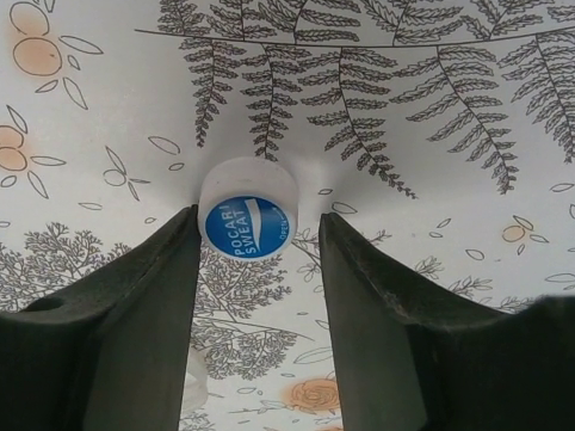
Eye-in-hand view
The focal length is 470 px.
The lateral offset of the blue cap seen at x=248, y=221 from the gripper fingertips is 0.3 centimeters left.
